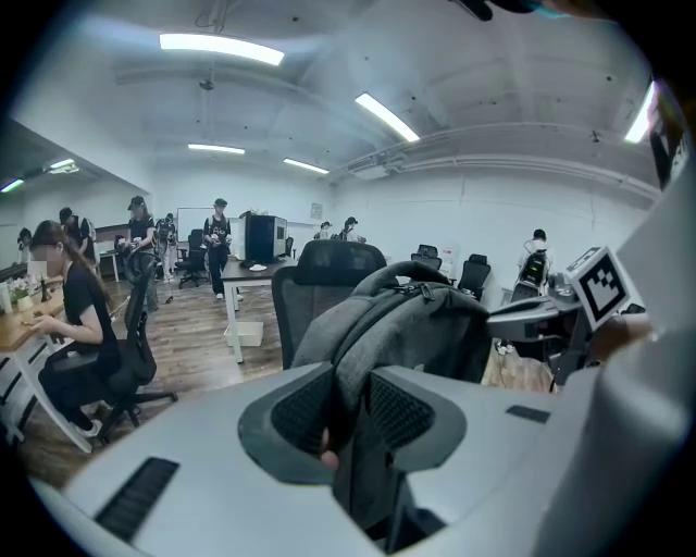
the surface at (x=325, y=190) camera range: 5.64 m
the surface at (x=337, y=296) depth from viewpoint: 0.64 m
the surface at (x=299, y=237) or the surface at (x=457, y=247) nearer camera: The surface at (x=457, y=247)
